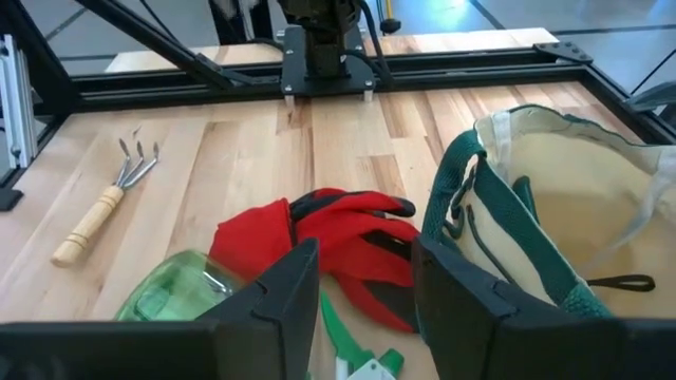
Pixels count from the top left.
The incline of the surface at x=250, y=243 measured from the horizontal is 10 degrees.
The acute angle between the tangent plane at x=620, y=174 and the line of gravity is 1 degree.
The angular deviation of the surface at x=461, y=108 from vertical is 90 degrees.
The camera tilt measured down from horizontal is 47 degrees.
